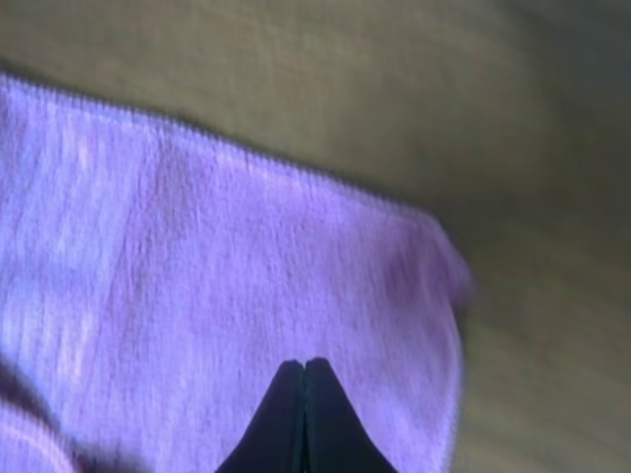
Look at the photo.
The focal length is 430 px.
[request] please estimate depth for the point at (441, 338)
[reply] 6.1 inches from the camera.
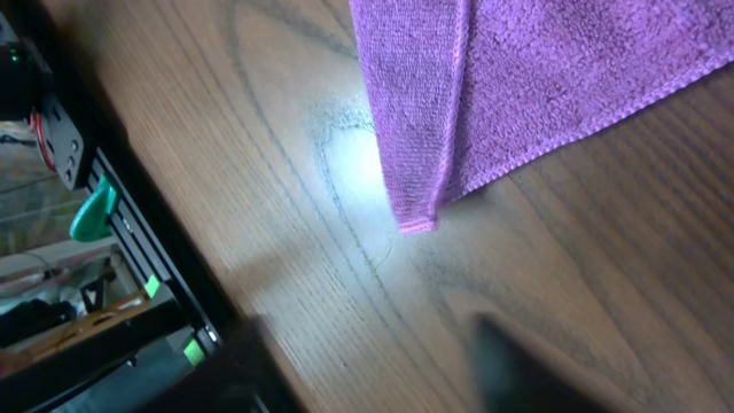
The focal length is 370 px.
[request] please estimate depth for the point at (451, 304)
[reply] 7.0 inches from the camera.
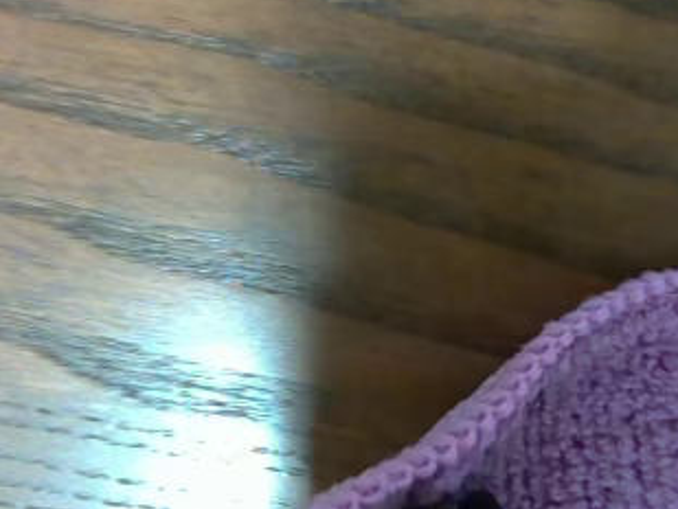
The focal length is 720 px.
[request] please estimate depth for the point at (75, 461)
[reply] 4.2 inches from the camera.
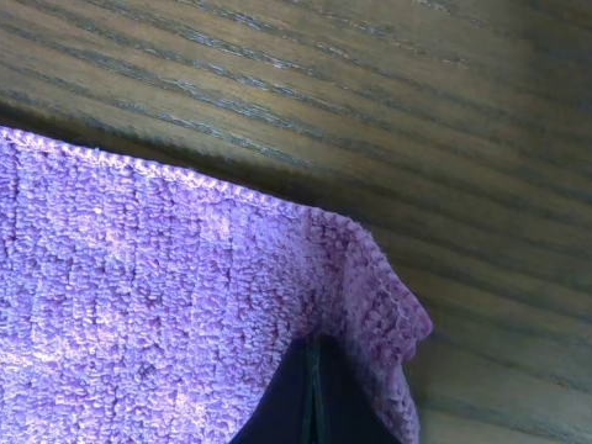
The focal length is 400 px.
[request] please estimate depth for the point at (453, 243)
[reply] 3.6 inches from the camera.
